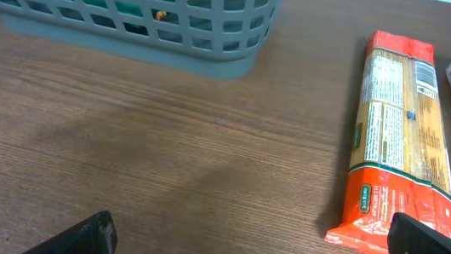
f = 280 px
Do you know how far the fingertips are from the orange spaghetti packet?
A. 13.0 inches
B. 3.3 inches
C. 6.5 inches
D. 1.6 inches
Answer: C
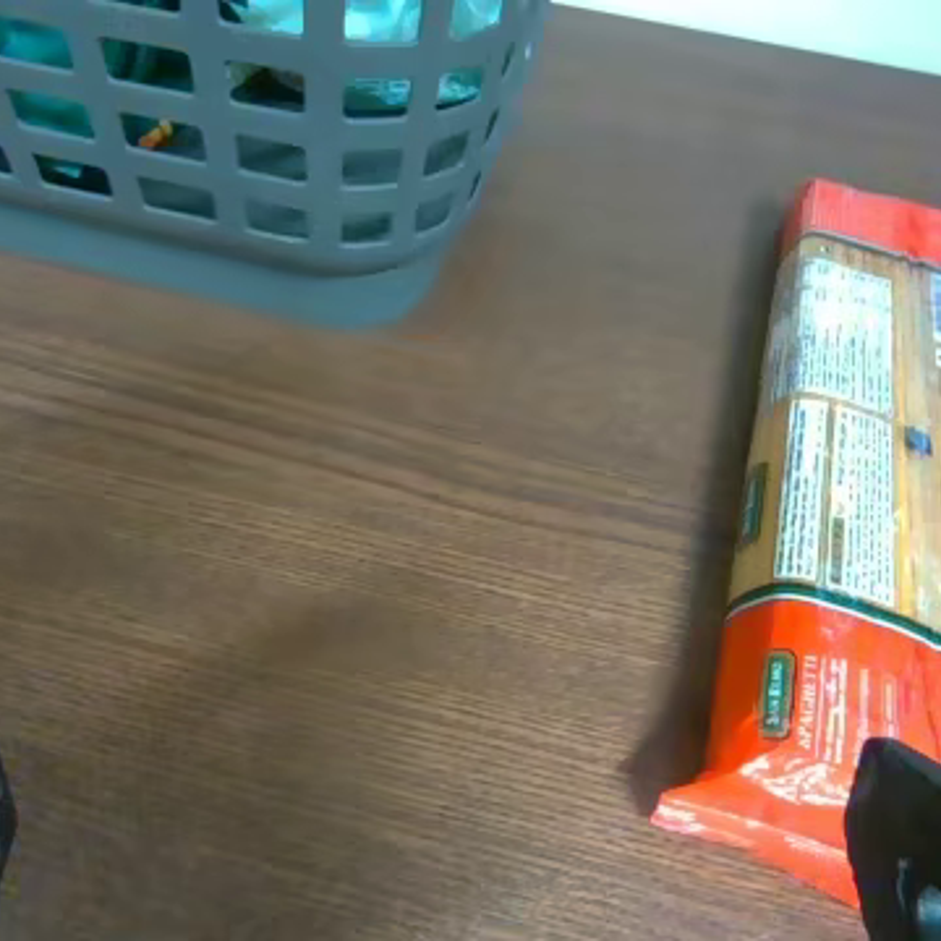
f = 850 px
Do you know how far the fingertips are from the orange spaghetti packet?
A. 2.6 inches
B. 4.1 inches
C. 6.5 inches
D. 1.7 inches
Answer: C
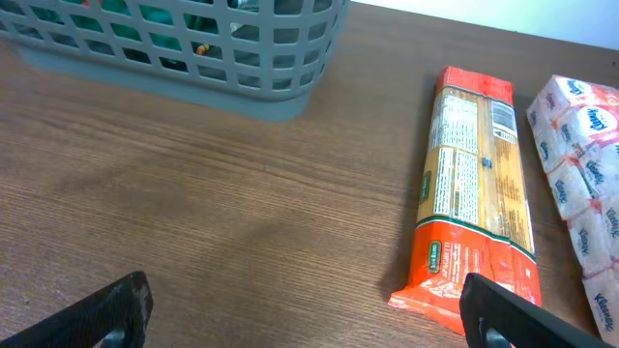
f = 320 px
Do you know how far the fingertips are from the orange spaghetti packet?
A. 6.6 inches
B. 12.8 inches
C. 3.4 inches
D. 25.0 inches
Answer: A
